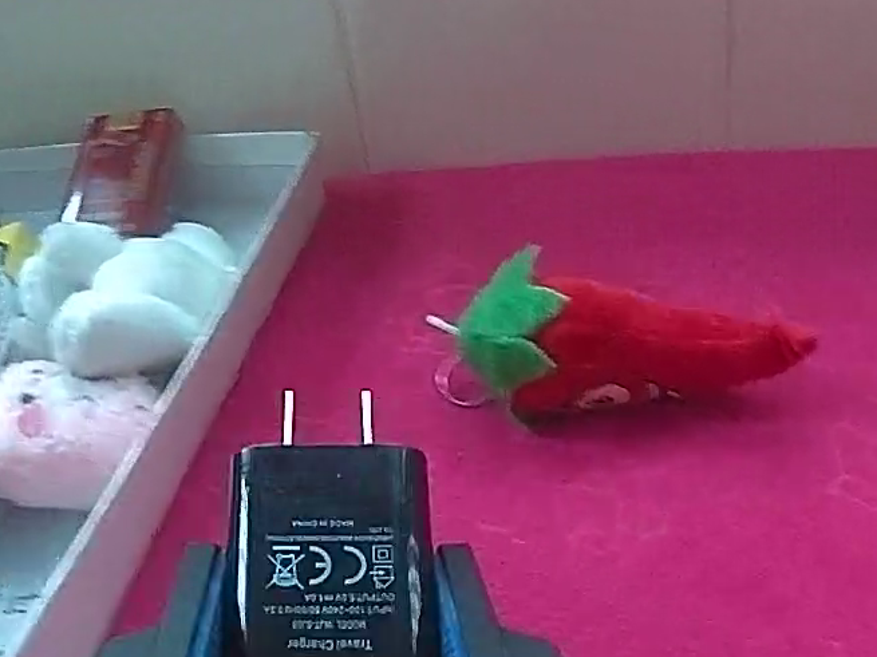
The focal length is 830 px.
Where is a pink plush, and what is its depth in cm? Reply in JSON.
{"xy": [58, 434], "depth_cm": 25.8}
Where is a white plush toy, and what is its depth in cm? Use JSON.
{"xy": [110, 307], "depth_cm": 27.3}
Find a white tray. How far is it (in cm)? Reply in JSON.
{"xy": [221, 192], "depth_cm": 43.2}
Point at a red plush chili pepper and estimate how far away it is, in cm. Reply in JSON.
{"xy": [541, 343], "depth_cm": 25.4}
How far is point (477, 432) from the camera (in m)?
0.285
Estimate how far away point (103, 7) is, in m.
0.405
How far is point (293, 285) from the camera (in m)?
0.376
